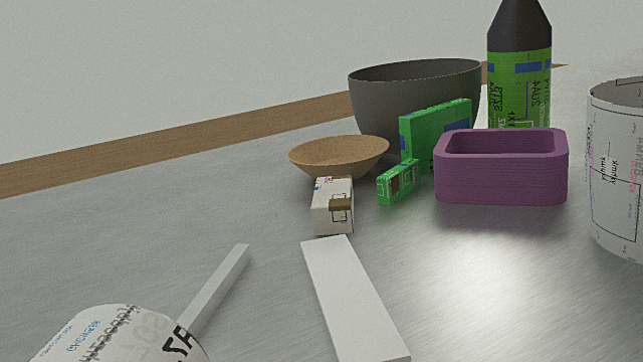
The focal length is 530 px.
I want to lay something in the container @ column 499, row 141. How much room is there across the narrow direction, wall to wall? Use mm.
Approximately 63 millimeters.
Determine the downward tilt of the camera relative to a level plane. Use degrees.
Approximately 19 deg.
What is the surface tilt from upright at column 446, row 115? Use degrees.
Approximately 0 deg.
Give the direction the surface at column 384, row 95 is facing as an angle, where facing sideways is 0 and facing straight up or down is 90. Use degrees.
Approximately 2 deg.
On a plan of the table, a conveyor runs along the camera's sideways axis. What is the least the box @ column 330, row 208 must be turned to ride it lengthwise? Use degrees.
Approximately 87 deg.
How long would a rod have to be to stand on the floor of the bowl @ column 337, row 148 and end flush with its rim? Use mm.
Approximately 19 millimeters.
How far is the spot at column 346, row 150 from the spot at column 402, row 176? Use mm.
Approximately 121 millimeters.
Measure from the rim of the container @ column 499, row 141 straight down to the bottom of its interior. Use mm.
Approximately 29 millimeters.
